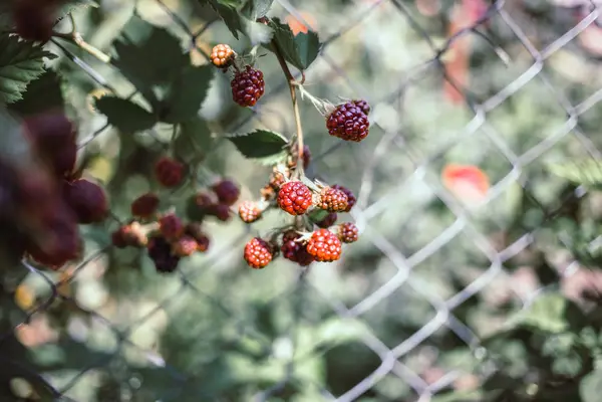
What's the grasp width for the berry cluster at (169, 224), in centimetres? Somewhere near 6.8 cm.
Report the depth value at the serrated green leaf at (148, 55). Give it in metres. Roughly 0.499 m from the viewpoint.
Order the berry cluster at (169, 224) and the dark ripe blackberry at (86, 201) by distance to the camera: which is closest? The dark ripe blackberry is closer to the camera.
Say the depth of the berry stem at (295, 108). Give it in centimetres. Looks like 44.0 cm.
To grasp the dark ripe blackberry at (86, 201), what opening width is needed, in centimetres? The dark ripe blackberry at (86, 201): about 1.3 cm.
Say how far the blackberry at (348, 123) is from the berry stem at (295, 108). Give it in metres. Around 0.029 m.
